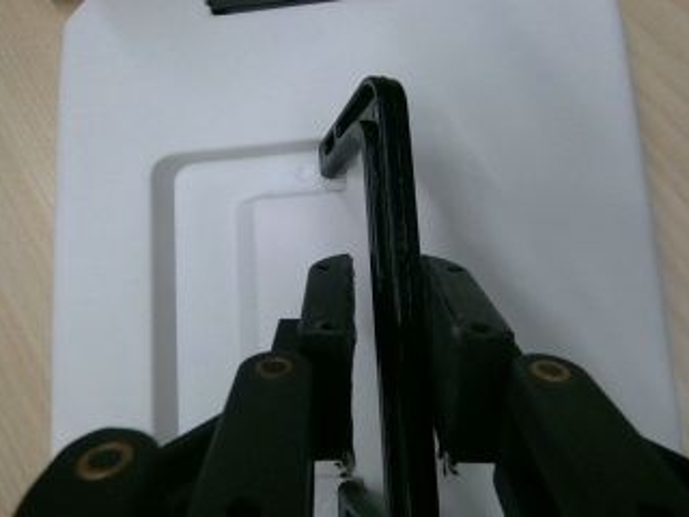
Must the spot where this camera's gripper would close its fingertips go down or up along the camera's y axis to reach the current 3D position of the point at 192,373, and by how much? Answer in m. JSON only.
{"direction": "down", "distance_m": 0.028}

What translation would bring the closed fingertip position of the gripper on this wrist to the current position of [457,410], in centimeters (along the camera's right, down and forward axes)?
(1.1, 1.8, -3.8)

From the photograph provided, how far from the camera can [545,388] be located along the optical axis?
0.065 metres

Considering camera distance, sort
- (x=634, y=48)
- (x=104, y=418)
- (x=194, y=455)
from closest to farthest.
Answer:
(x=194, y=455) < (x=104, y=418) < (x=634, y=48)

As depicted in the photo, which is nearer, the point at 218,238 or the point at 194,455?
the point at 194,455

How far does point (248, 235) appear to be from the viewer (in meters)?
0.138

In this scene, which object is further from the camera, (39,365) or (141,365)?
(39,365)

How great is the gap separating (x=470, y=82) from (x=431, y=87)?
12 mm

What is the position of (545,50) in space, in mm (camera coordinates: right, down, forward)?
(60, -62, 139)

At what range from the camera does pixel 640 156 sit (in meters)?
0.138

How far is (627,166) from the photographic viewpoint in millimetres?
137

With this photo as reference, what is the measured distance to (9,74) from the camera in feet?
0.590

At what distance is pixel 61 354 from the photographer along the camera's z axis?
0.137 meters

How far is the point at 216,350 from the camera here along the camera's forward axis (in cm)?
13.6

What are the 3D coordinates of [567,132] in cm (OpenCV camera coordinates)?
(6.5, -3.7, 13.8)

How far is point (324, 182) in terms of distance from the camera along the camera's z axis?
13.8cm

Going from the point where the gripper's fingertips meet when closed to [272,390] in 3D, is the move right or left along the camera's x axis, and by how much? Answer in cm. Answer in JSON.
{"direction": "left", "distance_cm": 1.7}

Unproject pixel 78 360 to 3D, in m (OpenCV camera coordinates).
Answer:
(-0.079, 0.030, 0.136)

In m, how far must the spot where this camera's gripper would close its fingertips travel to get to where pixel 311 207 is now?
0.036

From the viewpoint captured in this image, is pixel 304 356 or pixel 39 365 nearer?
pixel 304 356

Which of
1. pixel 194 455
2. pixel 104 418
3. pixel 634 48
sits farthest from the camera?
pixel 634 48

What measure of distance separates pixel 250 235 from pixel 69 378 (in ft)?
0.223

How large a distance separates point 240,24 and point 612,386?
152 mm

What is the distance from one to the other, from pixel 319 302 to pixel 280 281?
0.055 metres

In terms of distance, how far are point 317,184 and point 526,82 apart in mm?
69

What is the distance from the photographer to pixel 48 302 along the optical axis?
16.8 centimetres

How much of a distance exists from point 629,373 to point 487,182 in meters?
0.067
